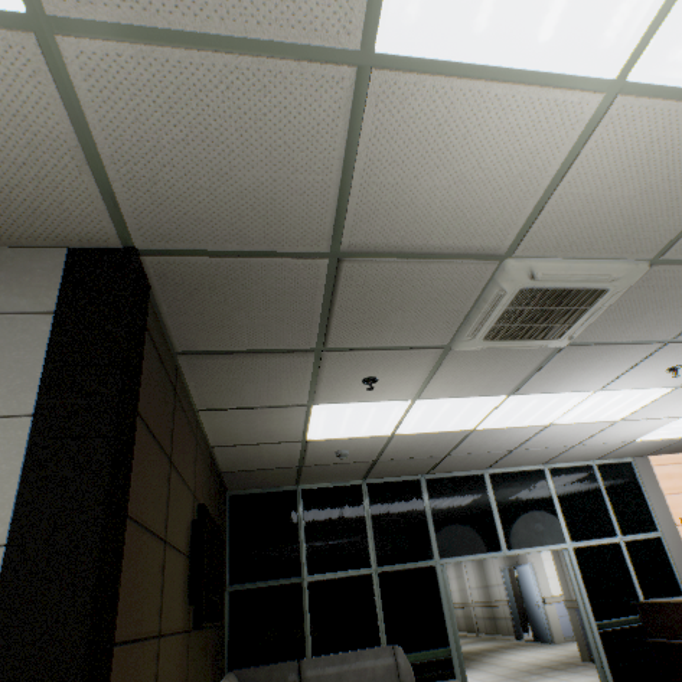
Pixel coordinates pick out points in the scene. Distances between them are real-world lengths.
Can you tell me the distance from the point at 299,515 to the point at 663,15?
634cm

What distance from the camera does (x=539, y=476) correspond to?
728 cm

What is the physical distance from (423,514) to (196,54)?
21.3ft

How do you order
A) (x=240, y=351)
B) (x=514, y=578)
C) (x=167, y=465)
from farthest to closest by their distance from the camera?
(x=514, y=578)
(x=240, y=351)
(x=167, y=465)

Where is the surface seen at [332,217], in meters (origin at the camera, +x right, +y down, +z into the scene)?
(-0.04, -0.59, 2.27)

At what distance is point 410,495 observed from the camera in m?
6.87

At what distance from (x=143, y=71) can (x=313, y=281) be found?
1281 mm

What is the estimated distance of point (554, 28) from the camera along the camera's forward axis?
1621 mm

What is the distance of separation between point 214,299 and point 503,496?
19.9 feet

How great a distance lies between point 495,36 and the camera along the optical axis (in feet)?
5.35

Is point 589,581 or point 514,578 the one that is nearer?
point 589,581

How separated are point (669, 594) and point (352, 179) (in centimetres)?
808

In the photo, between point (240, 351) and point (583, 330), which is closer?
point (240, 351)

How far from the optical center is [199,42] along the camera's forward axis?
1597 mm

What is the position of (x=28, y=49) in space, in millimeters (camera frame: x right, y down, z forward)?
(-972, -902, 1569)

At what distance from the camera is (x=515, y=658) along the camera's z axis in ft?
33.9

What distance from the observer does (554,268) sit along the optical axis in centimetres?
273

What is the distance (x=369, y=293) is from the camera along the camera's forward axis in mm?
2826

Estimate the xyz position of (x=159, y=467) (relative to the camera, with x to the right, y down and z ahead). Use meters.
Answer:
(-1.05, 0.75, 2.70)

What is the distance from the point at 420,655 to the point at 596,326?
4935 mm

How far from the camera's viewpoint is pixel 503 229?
245cm

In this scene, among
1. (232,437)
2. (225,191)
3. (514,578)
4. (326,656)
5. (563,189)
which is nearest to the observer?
(225,191)

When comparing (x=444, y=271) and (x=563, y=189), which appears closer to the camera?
(x=563, y=189)
